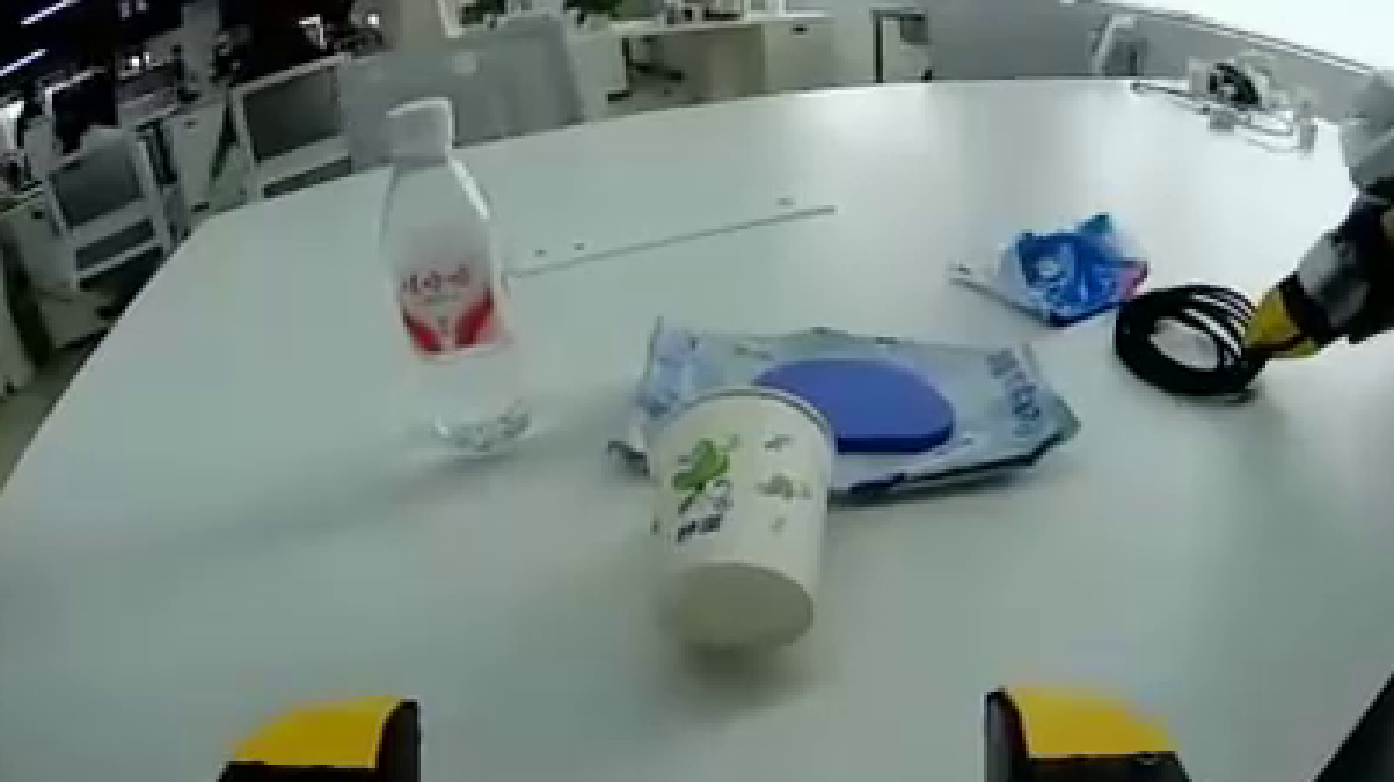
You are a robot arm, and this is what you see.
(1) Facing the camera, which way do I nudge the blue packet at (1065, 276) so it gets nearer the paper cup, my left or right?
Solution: right
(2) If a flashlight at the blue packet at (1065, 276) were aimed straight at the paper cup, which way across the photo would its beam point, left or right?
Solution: left
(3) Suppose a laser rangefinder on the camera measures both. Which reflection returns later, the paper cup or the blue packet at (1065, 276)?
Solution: the blue packet
